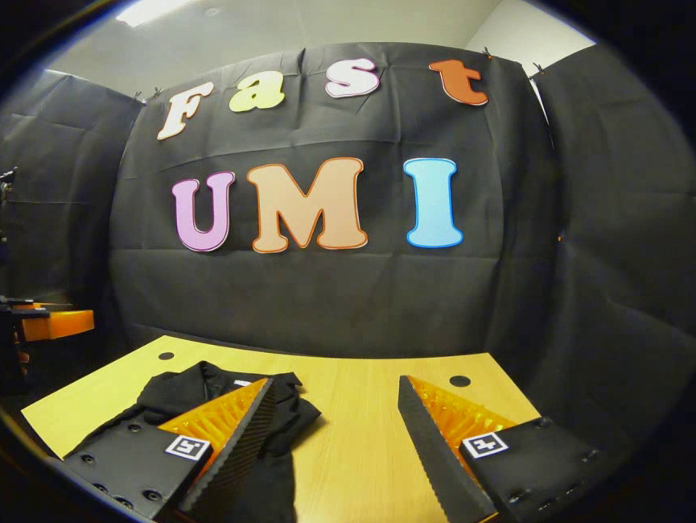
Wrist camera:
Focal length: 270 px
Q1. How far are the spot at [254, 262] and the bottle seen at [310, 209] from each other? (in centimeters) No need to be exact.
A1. bottle not visible

Q2. what depth is the spot at [422, 358] at
(in centimeters) No need to be exact.
A2. 73 centimeters

Q3. What's the distance to the table seen at [354, 450] from the camera position? (in centimeters) No need to be exact.
A3. 33 centimeters

Q4. Quick one: the garment seen at [200, 396] nearer the lens than the spot at [228, 321]?
A4. yes

